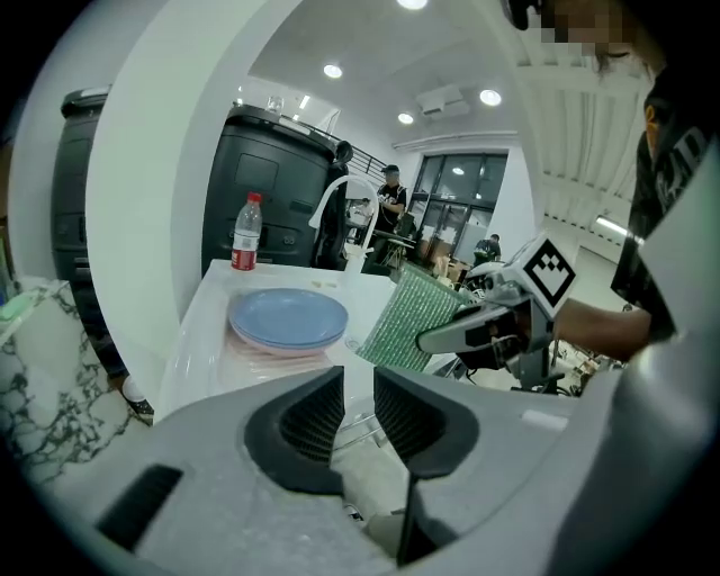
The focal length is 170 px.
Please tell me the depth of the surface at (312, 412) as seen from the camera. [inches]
2.9 in
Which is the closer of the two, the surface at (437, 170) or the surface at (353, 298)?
the surface at (353, 298)
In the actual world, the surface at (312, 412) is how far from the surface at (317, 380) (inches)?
0.7 in
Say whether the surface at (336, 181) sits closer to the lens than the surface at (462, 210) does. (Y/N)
Y
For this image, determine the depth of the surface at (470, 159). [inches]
170.8 in
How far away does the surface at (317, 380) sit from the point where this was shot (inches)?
3.4 in
